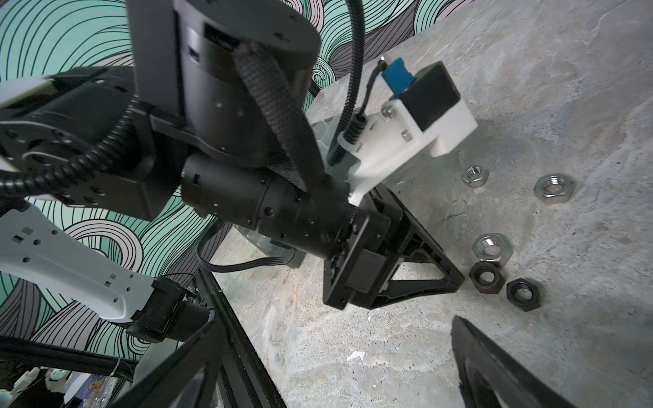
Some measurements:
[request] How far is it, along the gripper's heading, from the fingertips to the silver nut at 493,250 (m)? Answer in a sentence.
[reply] Depth-wise, along the approach, the silver nut at 493,250 lies in front of the fingers by 0.092 meters.
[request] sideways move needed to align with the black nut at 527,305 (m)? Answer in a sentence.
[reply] To line the gripper up with the black nut at 527,305, it needs to move 0.133 meters to the right.
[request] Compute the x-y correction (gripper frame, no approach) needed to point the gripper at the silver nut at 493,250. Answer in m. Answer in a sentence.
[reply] The gripper should go 0.134 meters to the right and 0.034 meters down.
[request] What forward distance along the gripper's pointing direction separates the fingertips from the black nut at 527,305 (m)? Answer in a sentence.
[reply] Projected onto the approach axis, the distance from the fingertips to the black nut at 527,305 comes to 0.047 meters.
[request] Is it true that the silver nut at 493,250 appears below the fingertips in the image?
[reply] No.
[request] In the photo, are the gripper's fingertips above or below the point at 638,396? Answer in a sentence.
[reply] The gripper's fingertips appear above the point at 638,396 in the photo.
